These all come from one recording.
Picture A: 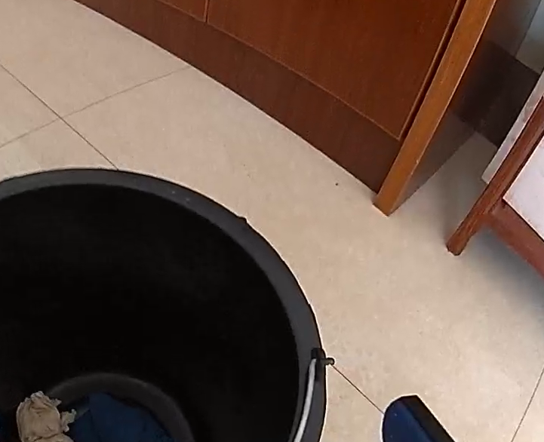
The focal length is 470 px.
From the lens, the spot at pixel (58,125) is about 64.5 centimeters away.
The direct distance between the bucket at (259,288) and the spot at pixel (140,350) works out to 18.4 centimeters.
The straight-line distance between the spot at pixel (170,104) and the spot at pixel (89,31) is 32.6 centimeters.
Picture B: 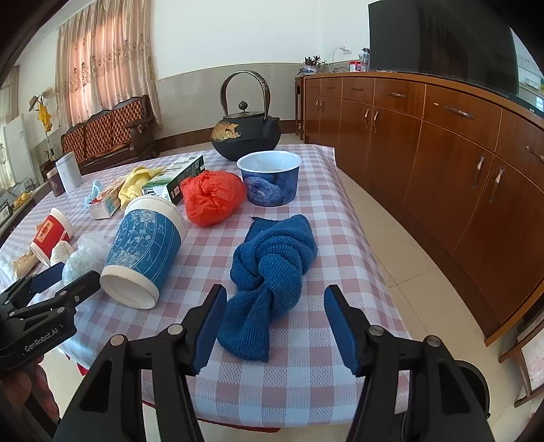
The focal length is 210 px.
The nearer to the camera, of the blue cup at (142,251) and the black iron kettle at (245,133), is the blue cup.
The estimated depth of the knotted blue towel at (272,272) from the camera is 12.9 centimeters.
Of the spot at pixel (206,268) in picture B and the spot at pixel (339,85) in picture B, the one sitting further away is the spot at pixel (339,85) in picture B.
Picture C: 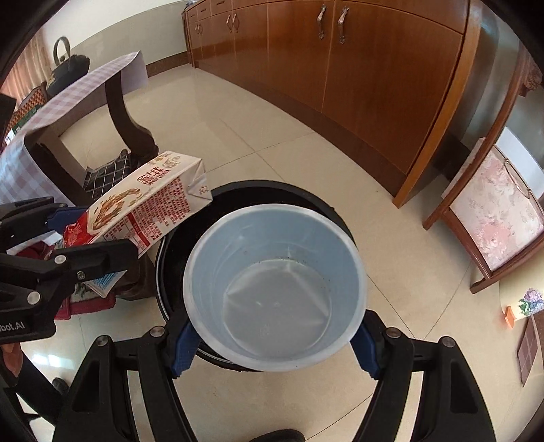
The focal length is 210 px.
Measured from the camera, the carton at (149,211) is 10.9 centimeters away.
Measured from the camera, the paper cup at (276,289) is 12.3 centimeters away.
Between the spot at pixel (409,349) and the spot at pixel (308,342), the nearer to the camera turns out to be the spot at pixel (409,349).
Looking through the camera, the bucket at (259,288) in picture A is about 25.5 centimeters away.
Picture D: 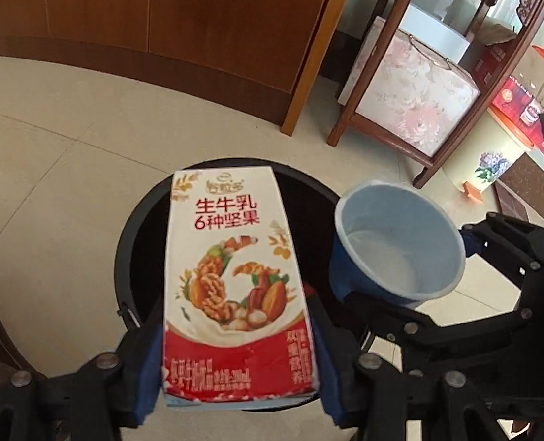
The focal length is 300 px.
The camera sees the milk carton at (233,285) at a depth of 10.3 centimeters.
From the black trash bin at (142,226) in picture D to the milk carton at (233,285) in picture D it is 17.2 centimeters.
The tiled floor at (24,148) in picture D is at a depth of 50.6 centimeters.
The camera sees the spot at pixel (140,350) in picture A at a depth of 38.3 centimeters.
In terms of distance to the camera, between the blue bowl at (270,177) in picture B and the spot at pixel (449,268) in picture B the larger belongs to the spot at pixel (449,268) in picture B.
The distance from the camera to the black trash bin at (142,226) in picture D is 24.4 centimeters.
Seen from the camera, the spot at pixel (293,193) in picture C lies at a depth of 27.6 centimeters.
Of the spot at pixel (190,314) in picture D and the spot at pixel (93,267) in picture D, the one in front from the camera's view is the spot at pixel (190,314) in picture D.
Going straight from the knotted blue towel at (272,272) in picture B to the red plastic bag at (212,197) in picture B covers 12.9 centimeters.
